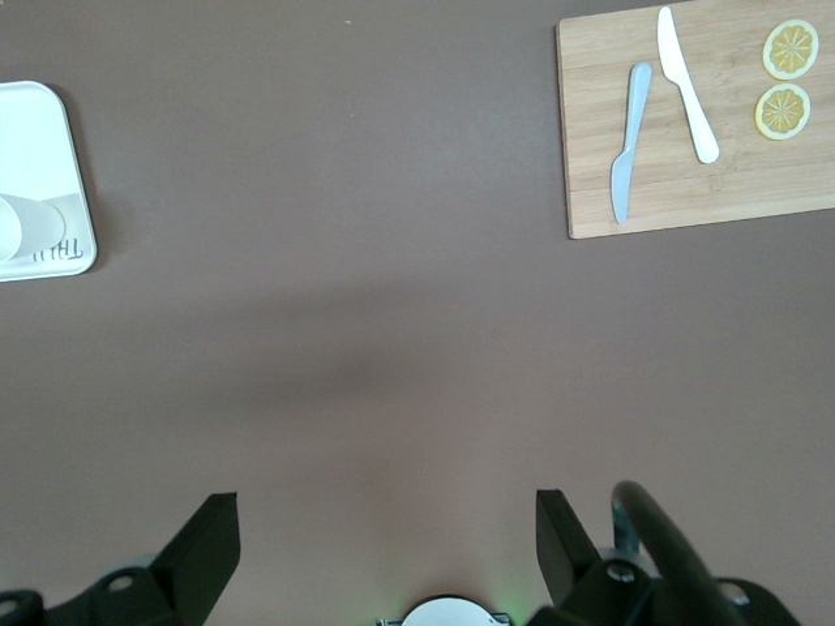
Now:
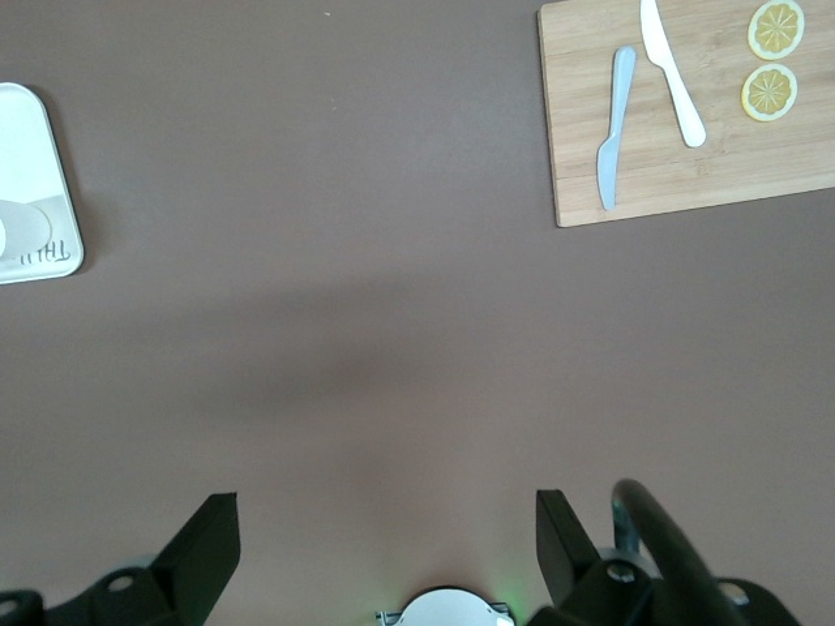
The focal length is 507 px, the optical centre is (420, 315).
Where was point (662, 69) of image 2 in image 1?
[677, 86]
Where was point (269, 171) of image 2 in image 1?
[285, 175]
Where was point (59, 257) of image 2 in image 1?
[72, 255]
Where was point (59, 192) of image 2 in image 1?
[74, 190]
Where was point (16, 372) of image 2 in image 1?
[24, 368]
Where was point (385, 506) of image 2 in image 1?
[389, 513]
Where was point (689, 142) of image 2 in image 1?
[702, 158]
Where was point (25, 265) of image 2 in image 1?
[37, 262]
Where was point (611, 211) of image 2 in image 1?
[623, 225]
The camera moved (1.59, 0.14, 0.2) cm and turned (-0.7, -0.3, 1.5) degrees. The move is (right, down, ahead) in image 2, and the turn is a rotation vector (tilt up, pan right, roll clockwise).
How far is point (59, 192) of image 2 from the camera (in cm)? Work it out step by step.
In image 1: (74, 190)
Lens distortion: small
Without the rotation = (74, 190) rotated by (0.7, 0.3, -1.5) degrees = (74, 193)
Shift in x = 74 − 59 = 15 px
Pixels from centre = 74 − 420 = -346 px
Depth = (focal length × move right − pixels from centre × move ahead) / shift = (507 × 1.59 − (-346) × 0.2) / 15 = (806.13 − (-69.2)) / 15 = 875.33 / 15 = 58.4 cm
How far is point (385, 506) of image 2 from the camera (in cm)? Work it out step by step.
In image 1: (389, 513)
Lens distortion: small
Without the rotation = (389, 513) rotated by (0.7, 0.3, -1.5) degrees = (397, 507)
Shift in x = 397 − 385 = 12 px
Pixels from centre = 397 − 420 = -23 px
Depth = (focal length × move right − pixels from centre × move ahead) / shift = (507 × 1.59 − (-23) × 0.2) / 12 = (806.13 − (-4.6)) / 12 = 810.73 / 12 = 67.6 cm
